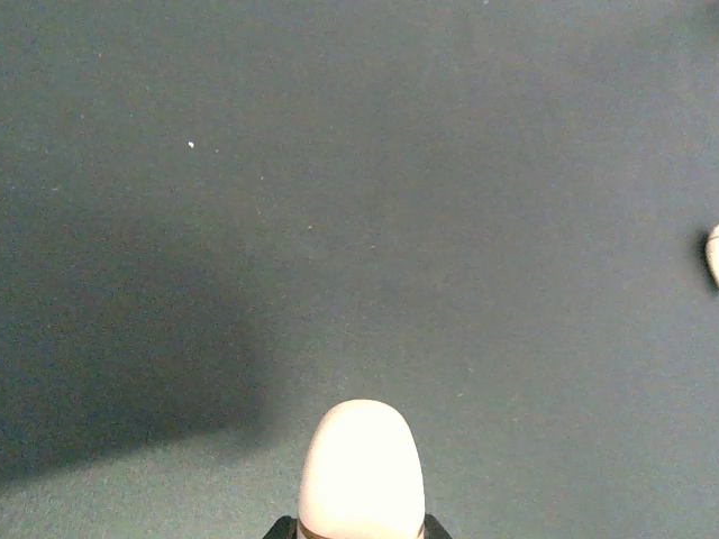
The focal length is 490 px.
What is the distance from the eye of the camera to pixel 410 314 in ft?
0.579

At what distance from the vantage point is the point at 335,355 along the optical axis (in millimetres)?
155

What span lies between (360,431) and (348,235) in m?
0.090

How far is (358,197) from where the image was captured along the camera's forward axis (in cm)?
16.9

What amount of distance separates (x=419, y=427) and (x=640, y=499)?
0.169 m

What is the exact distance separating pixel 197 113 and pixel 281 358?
7.4cm

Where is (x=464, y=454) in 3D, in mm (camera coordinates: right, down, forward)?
(40, 70, 183)

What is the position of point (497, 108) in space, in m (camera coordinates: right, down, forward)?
(0.064, -0.075, 0.226)

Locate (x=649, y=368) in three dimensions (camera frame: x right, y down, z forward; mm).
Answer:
(169, 58, 282)

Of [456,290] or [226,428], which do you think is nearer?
[226,428]

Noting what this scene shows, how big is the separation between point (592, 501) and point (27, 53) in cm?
27.5

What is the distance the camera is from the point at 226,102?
144 millimetres

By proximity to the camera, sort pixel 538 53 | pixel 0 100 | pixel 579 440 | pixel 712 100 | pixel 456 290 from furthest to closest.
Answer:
1. pixel 712 100
2. pixel 538 53
3. pixel 579 440
4. pixel 456 290
5. pixel 0 100

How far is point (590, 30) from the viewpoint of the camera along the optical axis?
298 millimetres

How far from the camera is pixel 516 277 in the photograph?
0.712ft

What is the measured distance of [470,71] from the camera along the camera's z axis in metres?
0.218

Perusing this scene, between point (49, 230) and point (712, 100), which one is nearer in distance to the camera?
point (49, 230)

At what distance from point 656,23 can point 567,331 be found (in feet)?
0.934

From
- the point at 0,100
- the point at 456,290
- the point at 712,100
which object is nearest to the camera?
the point at 0,100

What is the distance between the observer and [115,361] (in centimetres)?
11.7

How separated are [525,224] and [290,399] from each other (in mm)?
141

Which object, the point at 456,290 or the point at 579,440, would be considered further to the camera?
the point at 579,440

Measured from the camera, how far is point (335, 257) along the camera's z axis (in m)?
0.160
